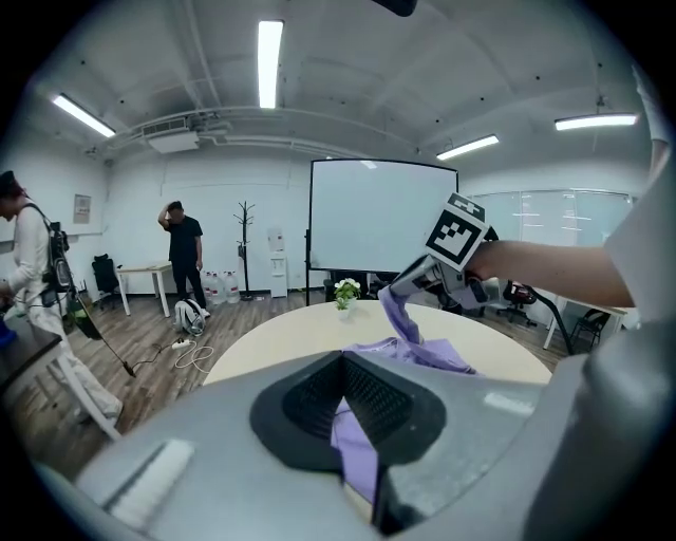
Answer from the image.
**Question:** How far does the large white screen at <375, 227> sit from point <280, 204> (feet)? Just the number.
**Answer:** 7.6

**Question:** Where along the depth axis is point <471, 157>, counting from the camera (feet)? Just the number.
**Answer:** 8.5

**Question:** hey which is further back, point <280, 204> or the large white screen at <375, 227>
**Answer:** point <280, 204>

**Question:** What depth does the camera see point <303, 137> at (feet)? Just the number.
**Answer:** 8.3

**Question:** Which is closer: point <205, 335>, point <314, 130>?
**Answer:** point <205, 335>

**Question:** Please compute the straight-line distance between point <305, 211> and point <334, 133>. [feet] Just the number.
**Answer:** 5.8

